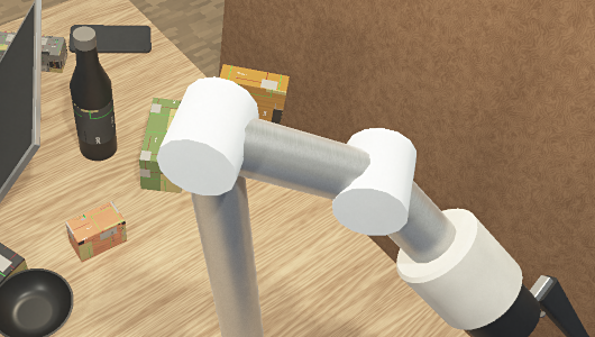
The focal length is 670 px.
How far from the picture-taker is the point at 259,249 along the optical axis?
98.5cm

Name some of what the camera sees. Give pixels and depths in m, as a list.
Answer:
- phone [118,38]: 1.217 m
- bottle [92,99]: 0.939 m

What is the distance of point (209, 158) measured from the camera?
40.9 cm

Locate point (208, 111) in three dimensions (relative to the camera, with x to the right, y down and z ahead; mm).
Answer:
(-56, -35, 415)

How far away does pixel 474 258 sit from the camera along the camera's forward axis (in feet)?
1.592

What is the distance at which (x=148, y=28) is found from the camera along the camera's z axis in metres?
1.246

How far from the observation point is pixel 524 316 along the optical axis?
51.9 cm

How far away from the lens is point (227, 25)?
5.429 ft

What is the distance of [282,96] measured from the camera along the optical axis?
96.3 centimetres

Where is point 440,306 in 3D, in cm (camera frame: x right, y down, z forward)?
(10.7, 10.3, 50.6)

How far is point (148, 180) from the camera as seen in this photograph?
100.4cm
